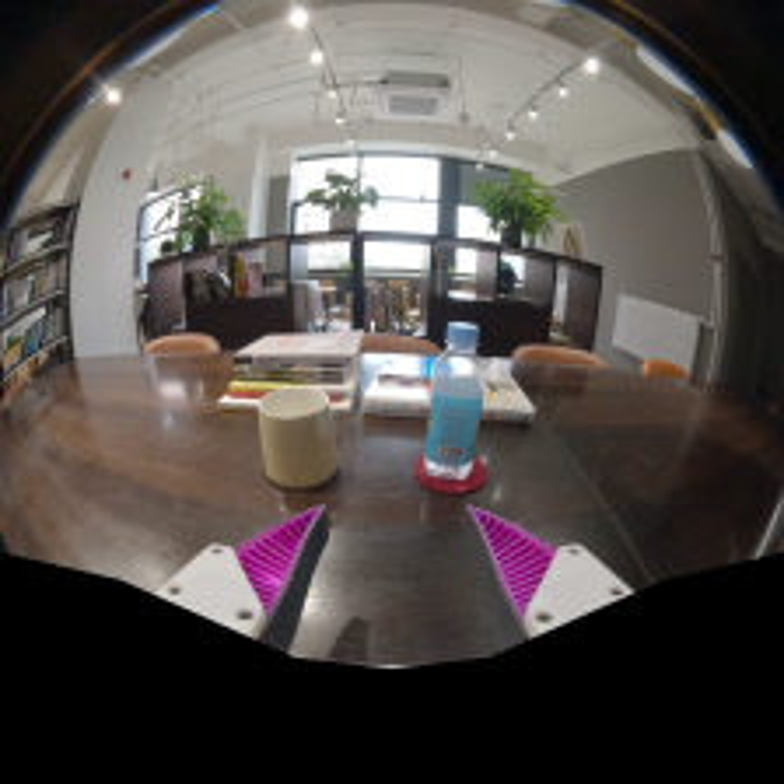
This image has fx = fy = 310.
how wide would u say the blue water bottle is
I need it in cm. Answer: 5.0
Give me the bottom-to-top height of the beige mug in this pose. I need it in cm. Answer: 8.9
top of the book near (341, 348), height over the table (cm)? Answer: 8.1
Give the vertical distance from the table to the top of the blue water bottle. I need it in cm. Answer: 16.9
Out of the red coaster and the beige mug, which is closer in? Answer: beige mug
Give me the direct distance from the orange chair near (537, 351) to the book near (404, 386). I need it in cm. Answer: 57.8
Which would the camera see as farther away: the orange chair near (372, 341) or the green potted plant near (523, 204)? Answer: green potted plant
